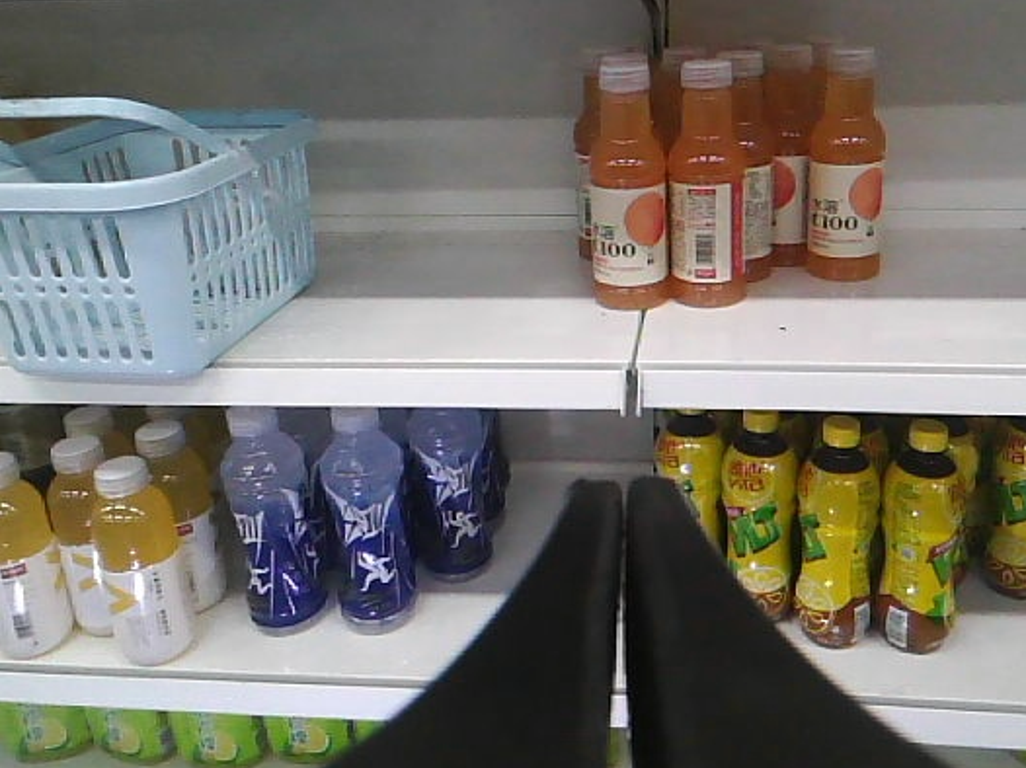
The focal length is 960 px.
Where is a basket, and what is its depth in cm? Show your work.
Position in the image: (157, 236)
Edges: (156, 108), (156, 377)
Size in pixels = 377 − 108 = 269 px
True size ≈ 19.1 cm
Distance = focal length × true size ÷ size in pixels = 960 × 19.1 ÷ 269 = 68.2 cm
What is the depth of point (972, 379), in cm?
67.2
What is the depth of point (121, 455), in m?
0.892
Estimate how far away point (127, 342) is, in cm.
68.9
